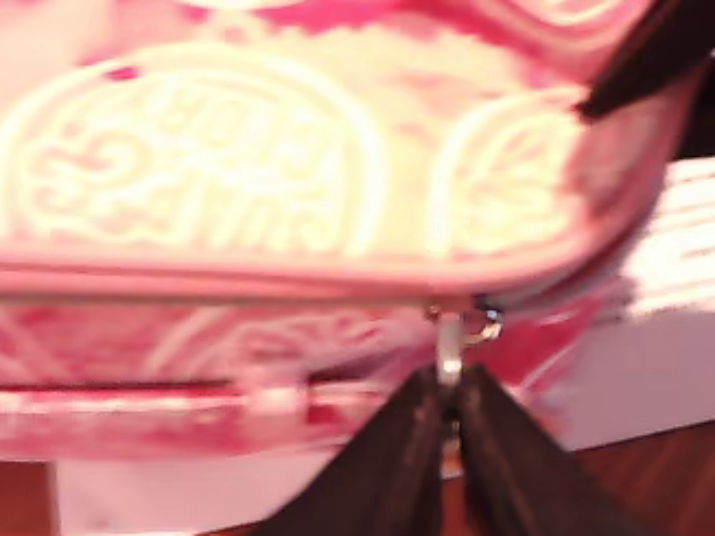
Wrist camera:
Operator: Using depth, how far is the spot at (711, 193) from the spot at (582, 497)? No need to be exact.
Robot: ~7 inches.
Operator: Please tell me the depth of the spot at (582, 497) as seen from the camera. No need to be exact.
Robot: ~4 inches.
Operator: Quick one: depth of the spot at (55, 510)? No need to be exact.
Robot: ~8 inches.
